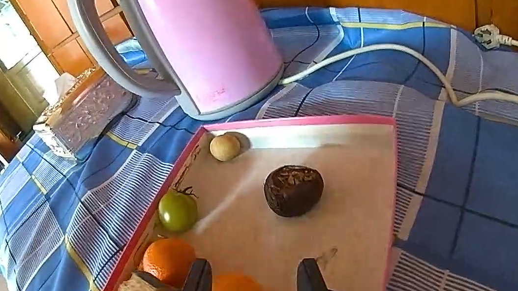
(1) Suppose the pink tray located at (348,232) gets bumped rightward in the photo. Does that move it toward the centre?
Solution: no
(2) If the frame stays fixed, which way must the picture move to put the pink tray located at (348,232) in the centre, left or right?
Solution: left
